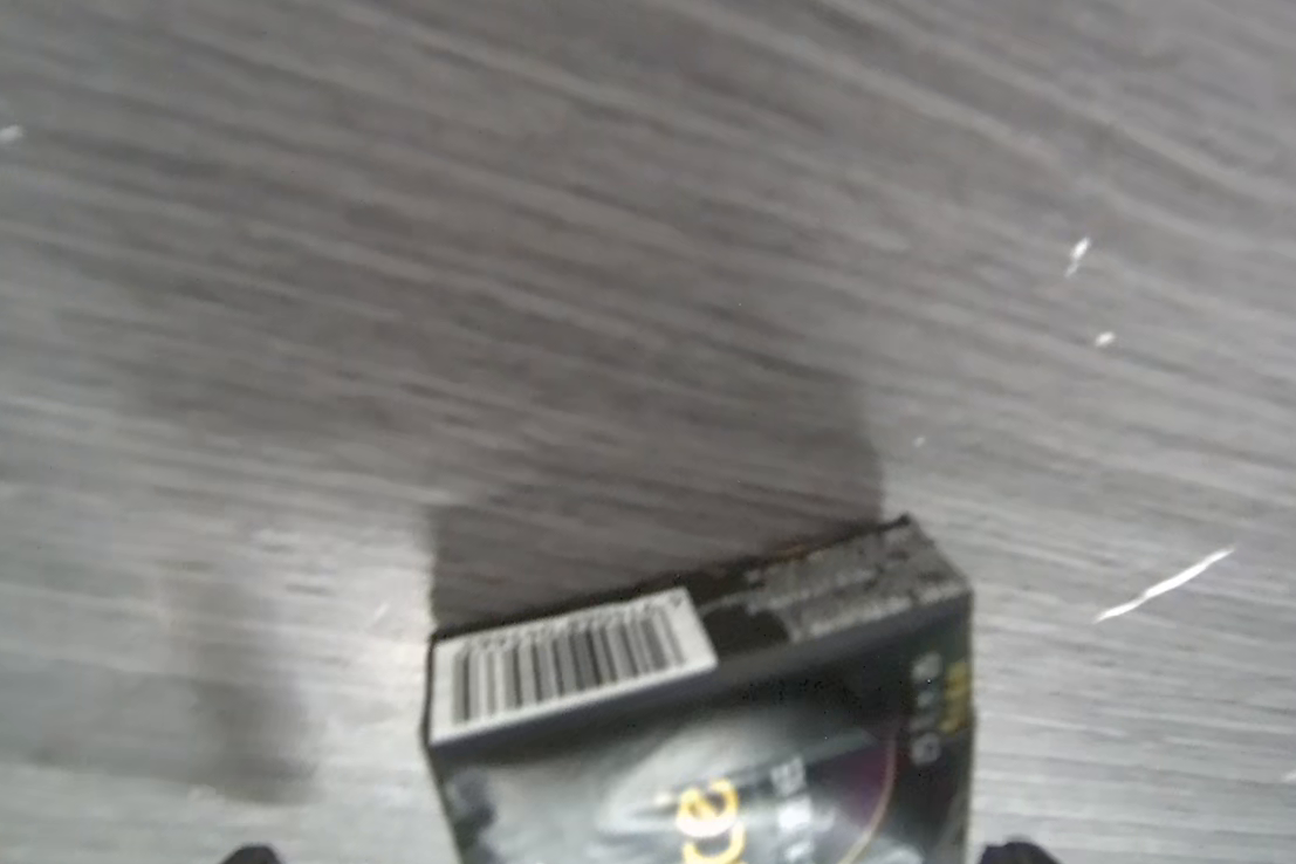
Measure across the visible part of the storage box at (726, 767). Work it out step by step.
Actual span ≈ 6.0 cm
Opposite edges: (453, 834), (972, 707)
Span in the image = sqrt((972 - 453)^2 + (834 - 707)^2) = 534 px
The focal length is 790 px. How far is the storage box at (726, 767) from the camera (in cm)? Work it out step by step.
Depth = focal length * actual span / span in the image = 790 * 6.0 / 534 = 8.9 cm
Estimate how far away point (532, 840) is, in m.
0.083
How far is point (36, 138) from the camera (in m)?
0.072
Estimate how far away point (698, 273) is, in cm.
8.9
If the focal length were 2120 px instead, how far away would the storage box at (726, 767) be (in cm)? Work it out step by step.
Depth = focal length * actual span / span in the image = 2120 * 6.0 / 534 = 23.8 cm
